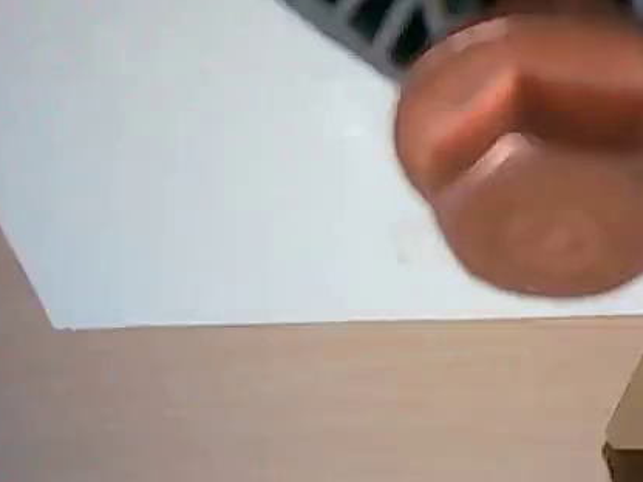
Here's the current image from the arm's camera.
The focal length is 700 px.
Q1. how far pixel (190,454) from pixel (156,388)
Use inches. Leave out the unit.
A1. 1.3

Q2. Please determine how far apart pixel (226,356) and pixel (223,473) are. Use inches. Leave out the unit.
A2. 2.1

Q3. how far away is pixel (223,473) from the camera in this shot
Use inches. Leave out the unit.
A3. 12.1

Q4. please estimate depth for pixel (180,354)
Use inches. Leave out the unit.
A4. 12.0

